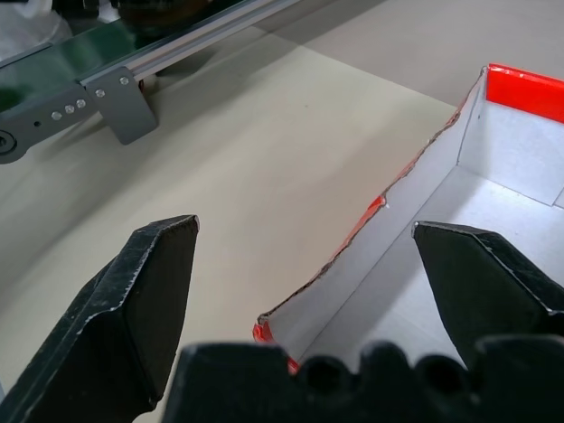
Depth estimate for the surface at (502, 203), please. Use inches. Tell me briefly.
Relative to the camera, the surface at (502, 203) sits at a depth of 8.7 inches.

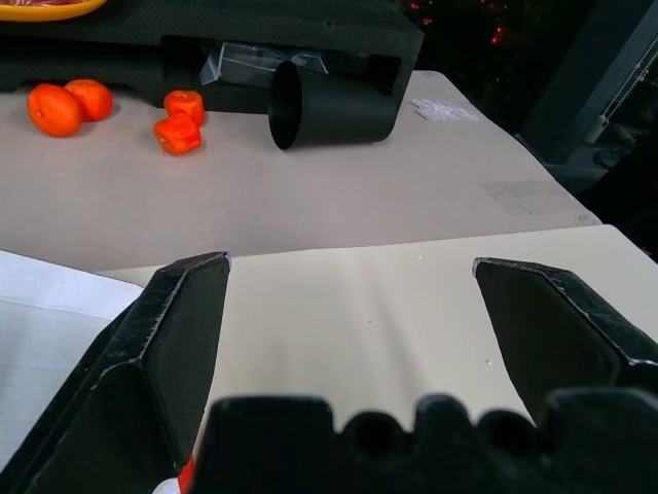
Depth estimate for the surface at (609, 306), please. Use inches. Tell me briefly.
Relative to the camera, the surface at (609, 306) sits at a depth of 2.7 inches.

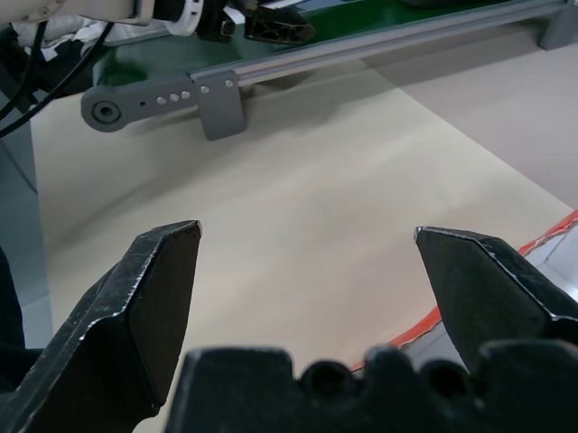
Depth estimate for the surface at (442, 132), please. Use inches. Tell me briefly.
Relative to the camera, the surface at (442, 132) sits at a depth of 13.2 inches.

